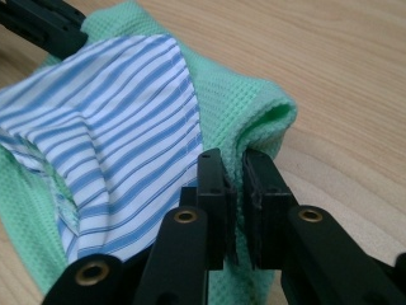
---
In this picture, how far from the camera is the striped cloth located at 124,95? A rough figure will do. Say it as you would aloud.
Fourteen centimetres
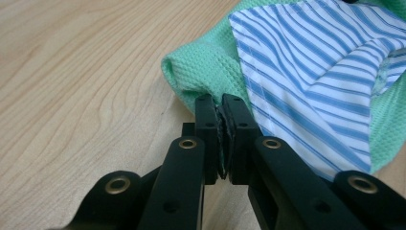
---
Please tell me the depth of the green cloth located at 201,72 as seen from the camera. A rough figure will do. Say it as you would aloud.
Nine centimetres
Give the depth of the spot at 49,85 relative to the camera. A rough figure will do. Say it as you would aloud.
Thirteen centimetres
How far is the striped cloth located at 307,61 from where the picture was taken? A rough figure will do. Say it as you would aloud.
Thirteen centimetres
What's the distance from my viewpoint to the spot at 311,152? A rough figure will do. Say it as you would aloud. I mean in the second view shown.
Nine centimetres
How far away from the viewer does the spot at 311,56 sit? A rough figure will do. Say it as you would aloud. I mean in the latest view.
Thirteen centimetres
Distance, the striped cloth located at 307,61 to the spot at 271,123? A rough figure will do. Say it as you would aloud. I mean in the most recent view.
Six centimetres
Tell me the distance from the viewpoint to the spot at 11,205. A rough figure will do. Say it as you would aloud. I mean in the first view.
Twelve centimetres
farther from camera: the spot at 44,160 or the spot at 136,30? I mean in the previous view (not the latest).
The spot at 136,30
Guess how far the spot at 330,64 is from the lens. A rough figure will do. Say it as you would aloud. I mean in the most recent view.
Thirteen centimetres
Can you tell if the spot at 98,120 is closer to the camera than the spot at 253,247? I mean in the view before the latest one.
No
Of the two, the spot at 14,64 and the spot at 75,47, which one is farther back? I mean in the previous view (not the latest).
The spot at 14,64
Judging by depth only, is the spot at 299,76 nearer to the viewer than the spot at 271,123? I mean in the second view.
No
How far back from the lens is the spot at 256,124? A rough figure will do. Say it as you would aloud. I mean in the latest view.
Eight centimetres
